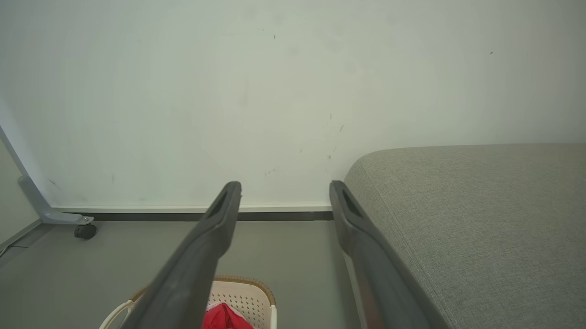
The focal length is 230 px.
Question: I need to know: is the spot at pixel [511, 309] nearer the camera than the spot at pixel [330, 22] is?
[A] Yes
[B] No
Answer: A

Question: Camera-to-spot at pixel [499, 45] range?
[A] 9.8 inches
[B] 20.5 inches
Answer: B

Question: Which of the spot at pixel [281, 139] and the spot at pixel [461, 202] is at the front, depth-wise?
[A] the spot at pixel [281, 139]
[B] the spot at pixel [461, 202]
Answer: B

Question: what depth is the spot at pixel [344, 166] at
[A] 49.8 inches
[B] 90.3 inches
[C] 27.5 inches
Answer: C

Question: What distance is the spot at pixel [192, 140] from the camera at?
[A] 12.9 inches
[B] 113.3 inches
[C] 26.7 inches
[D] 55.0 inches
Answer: C

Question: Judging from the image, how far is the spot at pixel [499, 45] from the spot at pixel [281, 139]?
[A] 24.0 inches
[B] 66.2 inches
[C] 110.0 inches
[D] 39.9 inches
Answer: A

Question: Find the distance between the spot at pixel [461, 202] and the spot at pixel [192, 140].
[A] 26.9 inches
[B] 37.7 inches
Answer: A

